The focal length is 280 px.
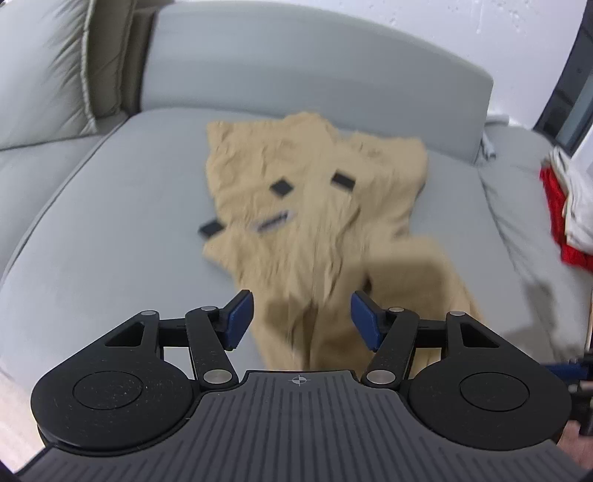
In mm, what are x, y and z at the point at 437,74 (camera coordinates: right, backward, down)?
(312, -489, -373)

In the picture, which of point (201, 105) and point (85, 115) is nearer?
point (85, 115)

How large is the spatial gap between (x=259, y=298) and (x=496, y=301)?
32.4cm

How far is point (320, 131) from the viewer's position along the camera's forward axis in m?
0.481

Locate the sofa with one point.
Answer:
[111,207]

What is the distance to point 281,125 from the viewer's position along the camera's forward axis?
513 mm

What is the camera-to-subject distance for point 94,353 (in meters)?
0.060

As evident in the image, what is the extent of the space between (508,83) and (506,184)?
367 millimetres

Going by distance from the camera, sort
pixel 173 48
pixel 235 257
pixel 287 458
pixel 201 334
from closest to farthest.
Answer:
1. pixel 287 458
2. pixel 201 334
3. pixel 235 257
4. pixel 173 48

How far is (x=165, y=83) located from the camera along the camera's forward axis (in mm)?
504

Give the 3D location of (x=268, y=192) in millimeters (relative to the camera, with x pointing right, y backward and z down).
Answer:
(-44, -370, -61)

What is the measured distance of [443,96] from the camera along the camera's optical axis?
20.25 inches

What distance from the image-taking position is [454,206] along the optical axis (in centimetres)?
43.5

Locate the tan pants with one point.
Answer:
(314, 207)

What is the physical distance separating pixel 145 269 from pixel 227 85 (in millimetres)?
442

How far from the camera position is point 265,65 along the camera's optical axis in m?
0.496

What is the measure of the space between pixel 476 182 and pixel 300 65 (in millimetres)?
459

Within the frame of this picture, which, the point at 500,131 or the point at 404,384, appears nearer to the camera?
the point at 404,384

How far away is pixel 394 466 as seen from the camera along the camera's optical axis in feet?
0.112
